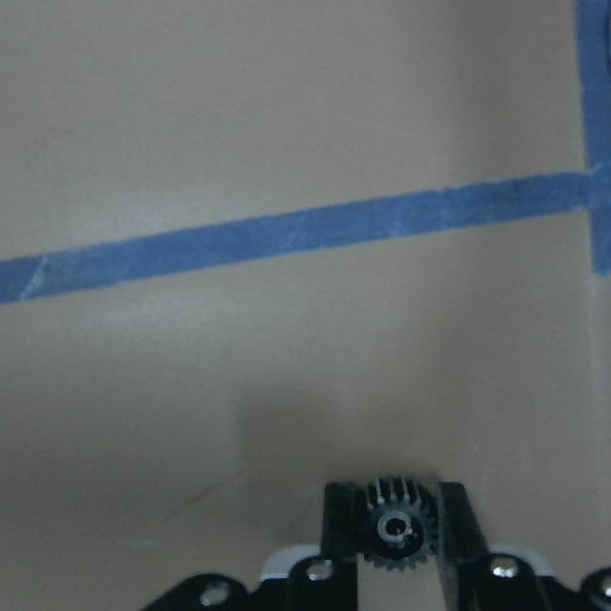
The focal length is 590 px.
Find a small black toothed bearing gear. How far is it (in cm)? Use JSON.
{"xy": [402, 521], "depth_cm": 15.6}
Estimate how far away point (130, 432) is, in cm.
15.5
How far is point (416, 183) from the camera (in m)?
0.15
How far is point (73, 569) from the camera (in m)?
0.16
